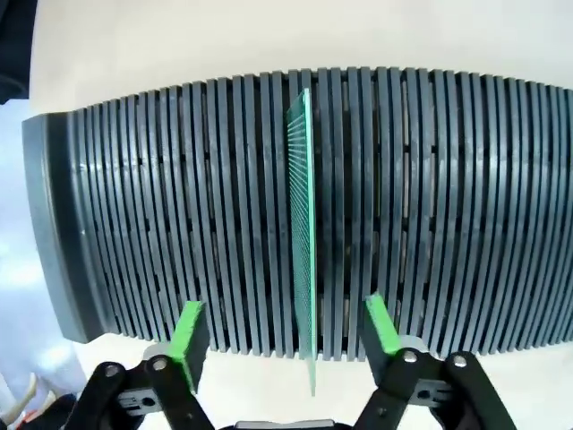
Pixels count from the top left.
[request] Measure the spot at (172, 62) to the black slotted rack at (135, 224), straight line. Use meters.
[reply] 0.113 m
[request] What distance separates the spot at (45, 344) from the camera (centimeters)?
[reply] 144.9 cm
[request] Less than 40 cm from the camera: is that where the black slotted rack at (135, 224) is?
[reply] yes
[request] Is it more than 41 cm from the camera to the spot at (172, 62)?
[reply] no
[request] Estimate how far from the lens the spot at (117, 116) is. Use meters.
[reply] 0.187 m
